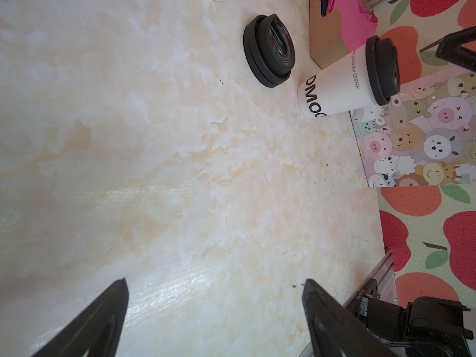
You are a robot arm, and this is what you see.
Which side, right or left, should the arm veer to deliberately nudge the black lid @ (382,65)?
right

If the image gets a direction arrow showing which way the cup must move to reach the gripper, does it point right or left?
left

If you kept only the pixel columns with index above width / 2, would the black lid still be visible?
yes

Seen from the wrist camera, should the robot steer its gripper left or right to retreat from the cup?
left

